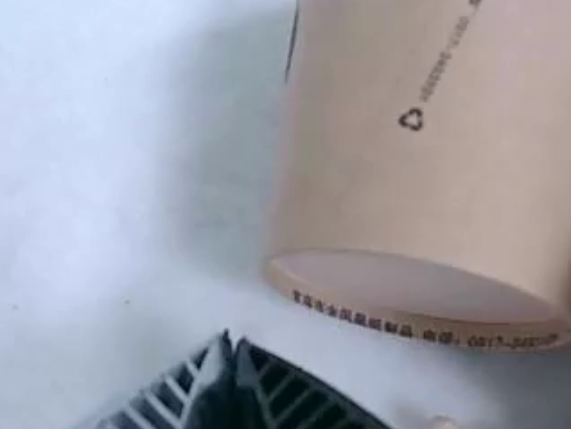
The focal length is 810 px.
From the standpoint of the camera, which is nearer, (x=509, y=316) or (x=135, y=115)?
(x=509, y=316)

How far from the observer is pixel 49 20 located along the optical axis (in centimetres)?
19.9

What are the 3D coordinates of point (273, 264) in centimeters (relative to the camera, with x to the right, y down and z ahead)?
(-0.2, 0.8, 12.6)

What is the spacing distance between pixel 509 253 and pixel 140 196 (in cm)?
9.3

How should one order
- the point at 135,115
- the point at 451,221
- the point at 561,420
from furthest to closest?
1. the point at 135,115
2. the point at 561,420
3. the point at 451,221

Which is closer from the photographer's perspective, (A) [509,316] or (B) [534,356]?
(A) [509,316]

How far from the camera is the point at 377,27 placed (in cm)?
11.6

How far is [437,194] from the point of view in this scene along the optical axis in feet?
0.358

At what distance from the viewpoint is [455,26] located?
11.3cm

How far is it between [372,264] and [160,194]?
0.075 meters

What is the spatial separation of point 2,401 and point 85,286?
0.027m

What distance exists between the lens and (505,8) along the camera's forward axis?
114 mm

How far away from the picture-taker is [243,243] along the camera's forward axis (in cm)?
17.2

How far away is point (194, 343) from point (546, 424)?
0.227 ft

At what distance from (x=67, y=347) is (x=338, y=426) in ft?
0.258

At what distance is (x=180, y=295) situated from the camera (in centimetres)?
16.8

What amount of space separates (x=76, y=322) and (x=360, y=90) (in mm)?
84

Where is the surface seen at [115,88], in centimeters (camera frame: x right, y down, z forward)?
(-4.0, -3.0, 19.0)

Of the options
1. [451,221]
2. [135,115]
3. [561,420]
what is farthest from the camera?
[135,115]

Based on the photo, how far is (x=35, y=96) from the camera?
0.190 meters

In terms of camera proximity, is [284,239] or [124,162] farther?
[124,162]

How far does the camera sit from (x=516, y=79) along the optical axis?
0.370 ft

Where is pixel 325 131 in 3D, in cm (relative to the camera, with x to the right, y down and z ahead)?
(0.6, -1.2, 11.7)
